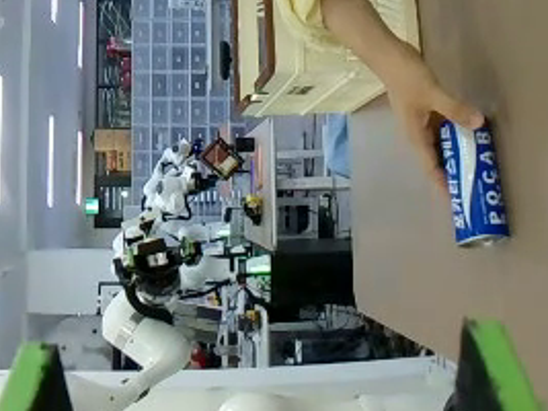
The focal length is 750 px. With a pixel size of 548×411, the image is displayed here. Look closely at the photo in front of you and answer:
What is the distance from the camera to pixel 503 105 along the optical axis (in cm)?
69.0

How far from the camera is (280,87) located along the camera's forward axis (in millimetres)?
950

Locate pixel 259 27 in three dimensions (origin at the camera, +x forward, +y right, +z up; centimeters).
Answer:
(105.6, -1.9, 25.6)

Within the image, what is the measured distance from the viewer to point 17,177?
13.241ft

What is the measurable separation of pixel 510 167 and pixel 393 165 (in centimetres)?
34.7

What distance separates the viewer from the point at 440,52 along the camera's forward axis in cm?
83.7

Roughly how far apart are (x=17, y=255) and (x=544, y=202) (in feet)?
12.606

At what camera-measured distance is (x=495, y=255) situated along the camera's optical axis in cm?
72.5

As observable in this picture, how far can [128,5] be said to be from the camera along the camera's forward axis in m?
4.812

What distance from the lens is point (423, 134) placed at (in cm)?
75.9

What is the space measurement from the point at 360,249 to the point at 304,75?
396 mm

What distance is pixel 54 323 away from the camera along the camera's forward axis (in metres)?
4.376

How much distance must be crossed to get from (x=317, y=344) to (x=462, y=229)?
2.802 metres

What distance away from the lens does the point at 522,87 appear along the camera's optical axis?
65.0 cm

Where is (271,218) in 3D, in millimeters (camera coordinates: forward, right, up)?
(2788, -7, -51)

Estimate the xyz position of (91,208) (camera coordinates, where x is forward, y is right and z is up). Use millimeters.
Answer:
(4818, -1200, -33)

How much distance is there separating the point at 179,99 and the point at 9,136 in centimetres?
127.2
